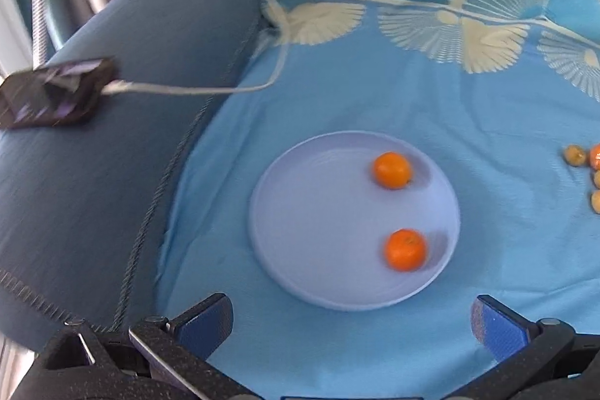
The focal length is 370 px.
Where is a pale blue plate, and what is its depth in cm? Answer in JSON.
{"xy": [321, 223], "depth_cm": 34.5}
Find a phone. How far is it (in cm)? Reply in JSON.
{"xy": [56, 94], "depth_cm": 22.2}
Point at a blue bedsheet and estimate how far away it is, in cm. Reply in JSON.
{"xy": [532, 248], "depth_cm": 33.9}
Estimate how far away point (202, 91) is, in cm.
35.8
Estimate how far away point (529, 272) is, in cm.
32.5
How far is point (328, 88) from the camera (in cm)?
45.3
